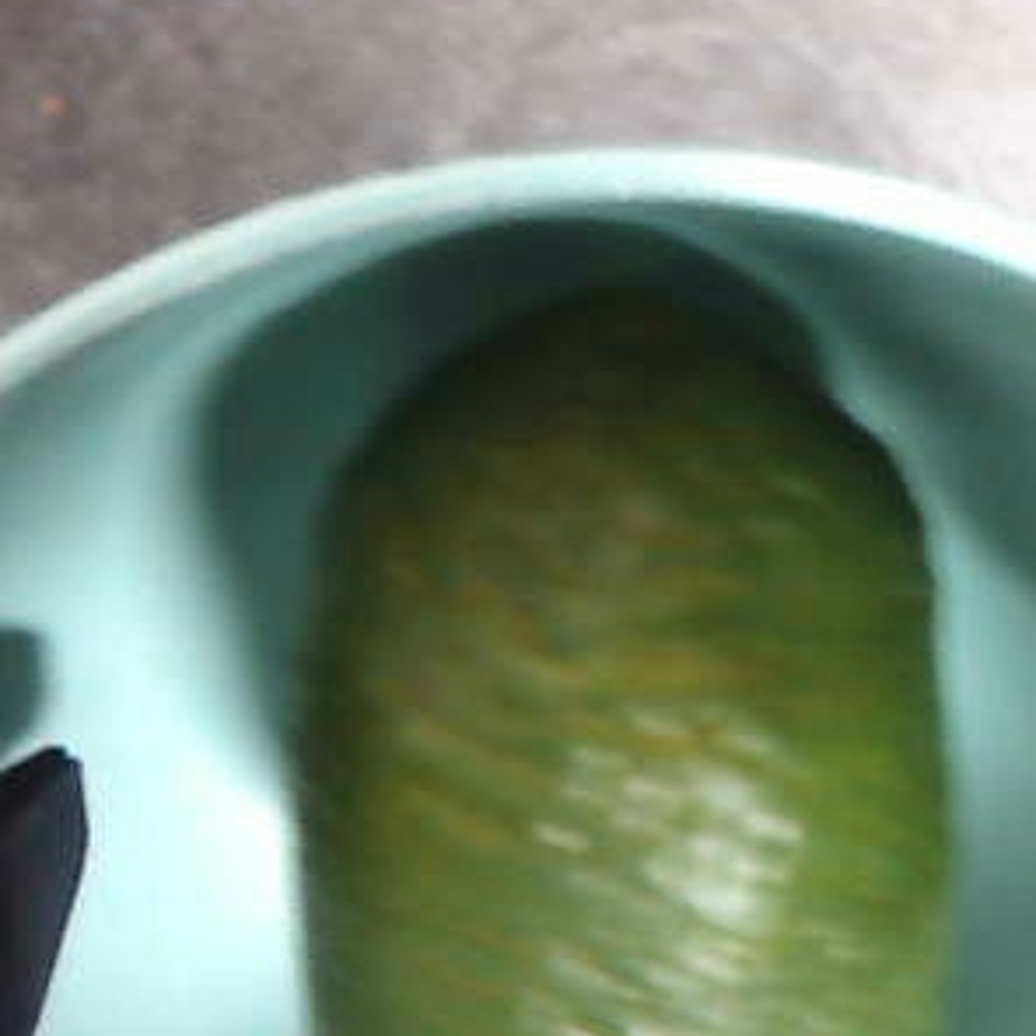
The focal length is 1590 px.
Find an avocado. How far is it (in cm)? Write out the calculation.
Location: (628, 747)
Endpoints: (302, 764), (943, 764)
Span in the image = 943 − 302 = 641 px
Actual span ≈ 4.9 cm
Distance = focal length × actual span ÷ span in the image = 1590 × 4.9 ÷ 641 = 12.2 cm
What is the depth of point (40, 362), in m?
0.122
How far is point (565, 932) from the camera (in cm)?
11.1
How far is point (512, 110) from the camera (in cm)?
14.9
